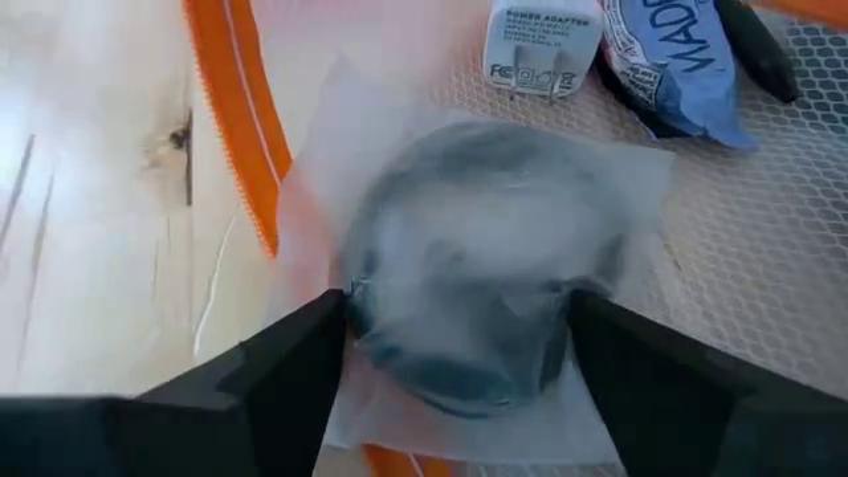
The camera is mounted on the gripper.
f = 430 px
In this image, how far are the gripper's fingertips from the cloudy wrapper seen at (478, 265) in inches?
0.5 inches

